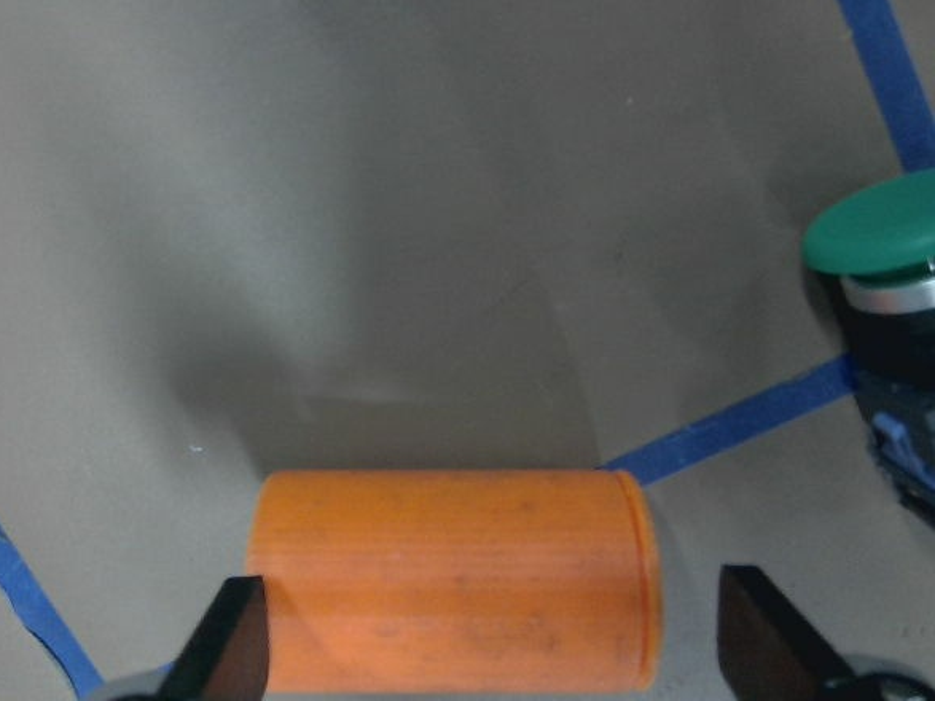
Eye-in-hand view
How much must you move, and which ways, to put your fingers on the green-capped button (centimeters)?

right by 7.6, up by 7.6 and back by 0.7

